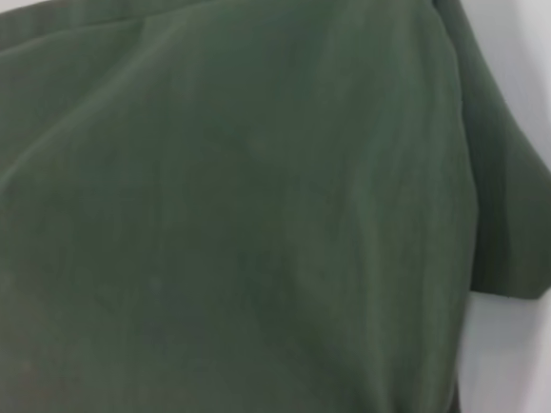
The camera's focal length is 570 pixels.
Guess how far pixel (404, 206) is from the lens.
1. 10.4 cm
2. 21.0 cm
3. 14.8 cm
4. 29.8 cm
2

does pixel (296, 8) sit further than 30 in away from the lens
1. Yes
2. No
2

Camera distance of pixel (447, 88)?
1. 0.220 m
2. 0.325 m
1

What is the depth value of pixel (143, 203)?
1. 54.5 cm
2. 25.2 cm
2

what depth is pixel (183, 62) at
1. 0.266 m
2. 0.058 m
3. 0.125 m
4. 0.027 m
1

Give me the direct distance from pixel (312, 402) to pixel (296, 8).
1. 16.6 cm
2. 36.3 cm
1

